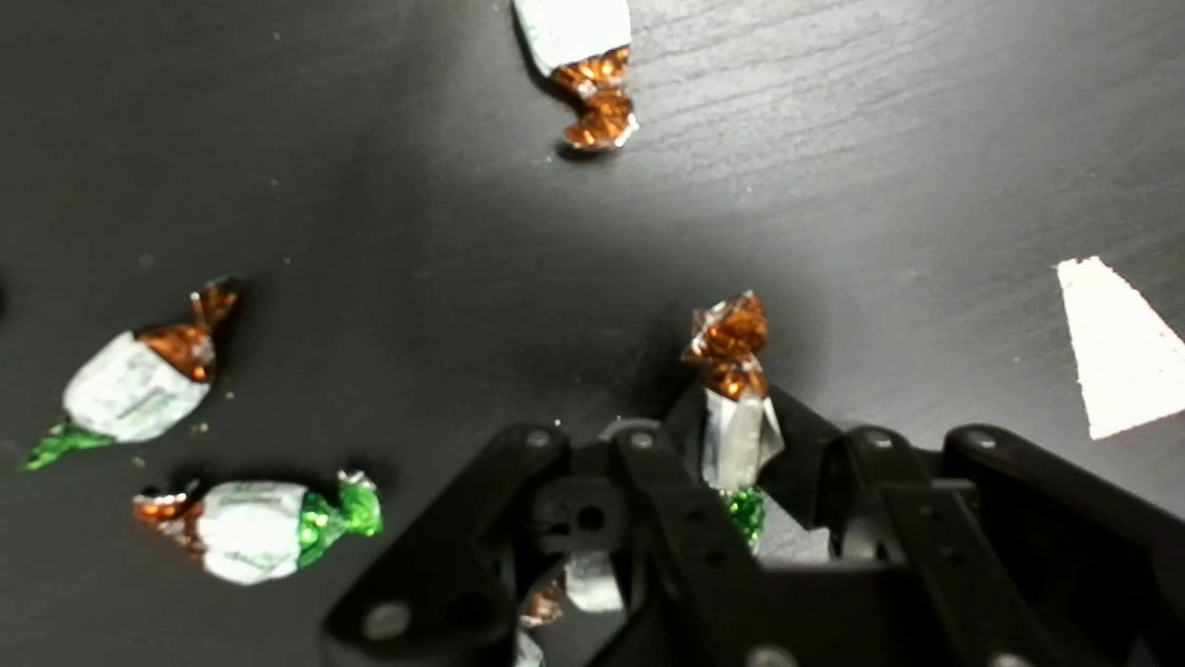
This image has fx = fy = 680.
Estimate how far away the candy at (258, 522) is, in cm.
15.6
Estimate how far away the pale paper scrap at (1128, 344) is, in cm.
19.0
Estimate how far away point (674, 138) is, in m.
0.160
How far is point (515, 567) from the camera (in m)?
0.094
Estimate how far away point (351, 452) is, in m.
0.166
